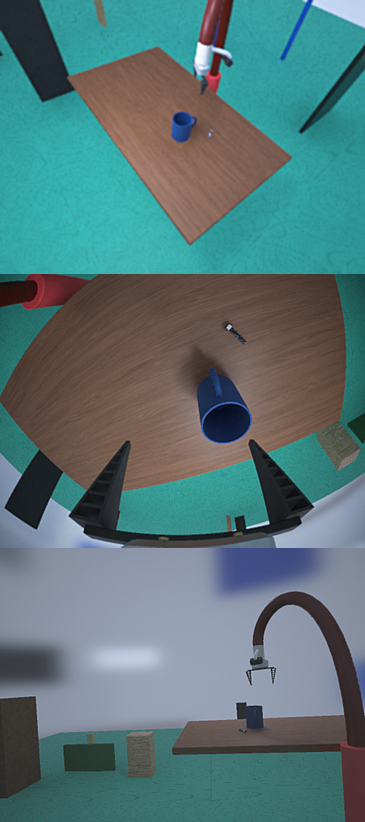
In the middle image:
**How far must you still advance to be level with the bolt at 234,332 in m? Answer in a sentence.**
Along where the gripper points, the separation between its tips and the bolt at 234,332 is 0.213 metres.

**what is distance of the mug at 223,416 to the camera
[m] Answer in a sentence.**
The depth of the mug at 223,416 is 0.353 metres.

**What lateral correction lines the TCP up with the mug at 223,416 in m? Answer in a sentence.**
Compared with the fingertips, the mug at 223,416 sits off to the side by 0.088 metres right.

